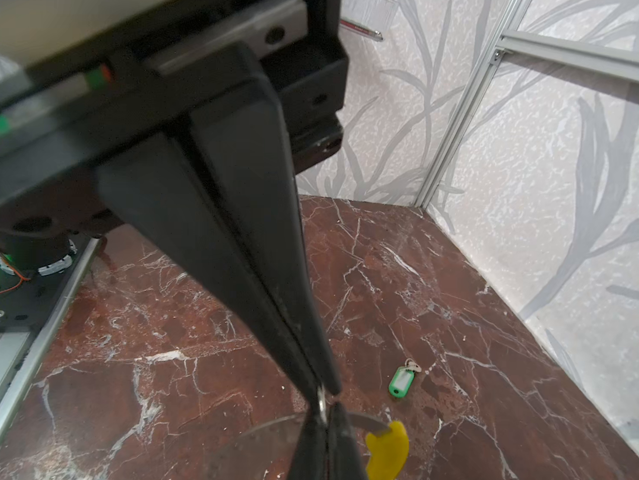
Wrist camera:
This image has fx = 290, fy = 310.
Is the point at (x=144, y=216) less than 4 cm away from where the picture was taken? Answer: no
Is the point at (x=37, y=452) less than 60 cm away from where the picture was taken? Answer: yes
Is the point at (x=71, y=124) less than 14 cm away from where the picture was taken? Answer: yes
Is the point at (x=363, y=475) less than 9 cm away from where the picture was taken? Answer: yes
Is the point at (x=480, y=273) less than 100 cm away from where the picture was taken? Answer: yes
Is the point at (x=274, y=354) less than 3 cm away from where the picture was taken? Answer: no
